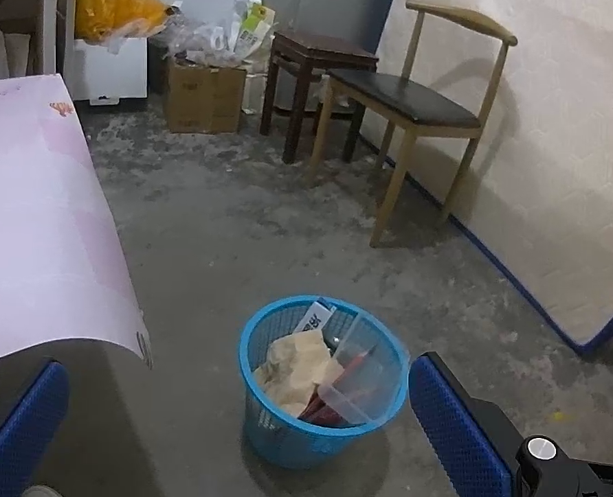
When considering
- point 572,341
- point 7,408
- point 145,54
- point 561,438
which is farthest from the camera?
point 145,54

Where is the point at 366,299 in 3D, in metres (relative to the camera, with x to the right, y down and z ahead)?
(0.158, 0.132, 1.089)

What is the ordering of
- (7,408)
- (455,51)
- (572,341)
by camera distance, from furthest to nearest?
(455,51), (572,341), (7,408)

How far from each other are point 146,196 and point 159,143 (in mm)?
365

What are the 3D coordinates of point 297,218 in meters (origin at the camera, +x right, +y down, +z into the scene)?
(-0.028, -0.092, 1.300)

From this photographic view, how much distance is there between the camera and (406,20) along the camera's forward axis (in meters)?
1.580

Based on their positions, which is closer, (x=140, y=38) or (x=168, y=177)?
(x=168, y=177)

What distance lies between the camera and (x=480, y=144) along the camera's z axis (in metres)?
1.367

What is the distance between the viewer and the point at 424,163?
5.255 feet

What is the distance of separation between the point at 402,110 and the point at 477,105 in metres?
0.470

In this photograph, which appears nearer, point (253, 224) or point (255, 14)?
point (253, 224)

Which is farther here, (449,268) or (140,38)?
(140,38)

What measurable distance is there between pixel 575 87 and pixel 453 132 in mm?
441

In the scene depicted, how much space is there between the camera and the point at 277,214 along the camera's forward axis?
129.1 cm

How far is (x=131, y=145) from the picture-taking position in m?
1.425

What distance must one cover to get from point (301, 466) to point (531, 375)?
0.720 metres

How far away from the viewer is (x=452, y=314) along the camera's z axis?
3.692 ft

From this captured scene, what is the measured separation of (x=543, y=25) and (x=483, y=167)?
54.6 centimetres

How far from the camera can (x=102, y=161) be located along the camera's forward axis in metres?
1.310

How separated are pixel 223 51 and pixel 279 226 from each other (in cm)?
80.9

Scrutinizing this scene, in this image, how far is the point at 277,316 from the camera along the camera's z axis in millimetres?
690

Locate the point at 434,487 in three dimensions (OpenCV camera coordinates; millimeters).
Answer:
(269, 466, 713)

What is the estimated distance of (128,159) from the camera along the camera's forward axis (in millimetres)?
1350
